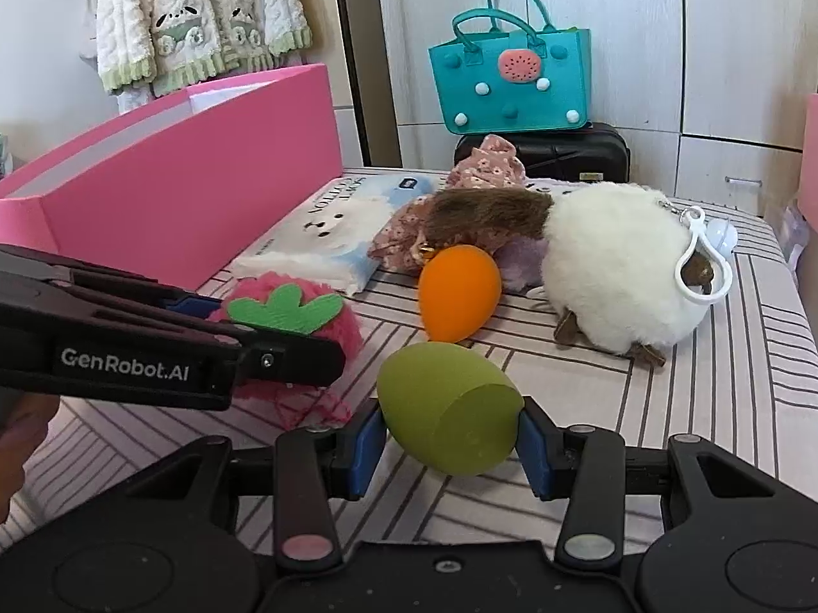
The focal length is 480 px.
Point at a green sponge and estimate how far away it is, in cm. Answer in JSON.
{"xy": [452, 408], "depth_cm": 12.2}
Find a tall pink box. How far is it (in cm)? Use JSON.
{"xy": [177, 183], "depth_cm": 26.0}
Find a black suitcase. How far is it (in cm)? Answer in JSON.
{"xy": [594, 152], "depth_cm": 86.0}
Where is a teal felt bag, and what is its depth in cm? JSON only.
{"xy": [519, 79], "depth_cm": 83.3}
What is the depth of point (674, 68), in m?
0.882
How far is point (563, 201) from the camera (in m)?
0.204
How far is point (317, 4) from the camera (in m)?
1.100
